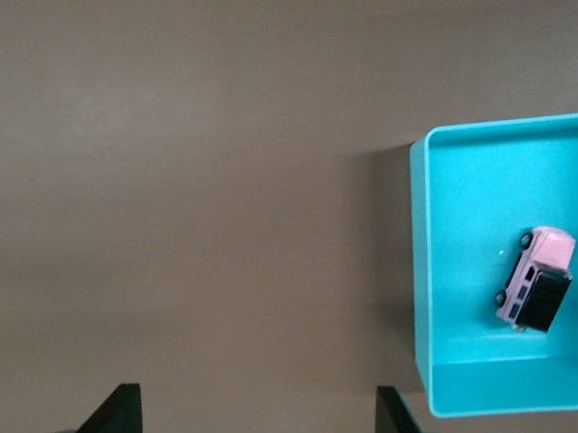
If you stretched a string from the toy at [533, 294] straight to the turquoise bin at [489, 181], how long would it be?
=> Around 5.4 in.
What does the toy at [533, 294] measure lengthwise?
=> Around 5.0 in.
